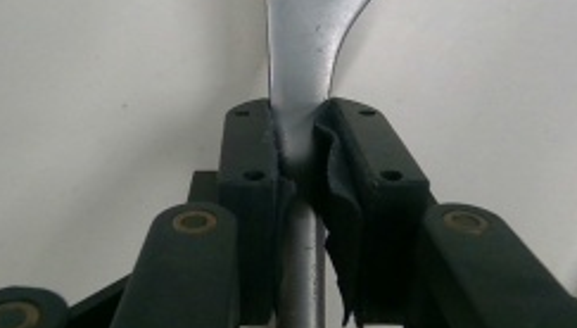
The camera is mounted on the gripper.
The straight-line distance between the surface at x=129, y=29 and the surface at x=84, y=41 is 9mm.
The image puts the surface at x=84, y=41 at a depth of 102mm.
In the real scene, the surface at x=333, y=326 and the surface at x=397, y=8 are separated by 78mm, point to point.
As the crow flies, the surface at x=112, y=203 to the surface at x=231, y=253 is 50mm.
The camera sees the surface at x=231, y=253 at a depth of 68mm.
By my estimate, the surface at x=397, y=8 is 122mm from the camera.
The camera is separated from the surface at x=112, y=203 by 108mm.
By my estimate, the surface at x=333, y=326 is 128mm from the camera.
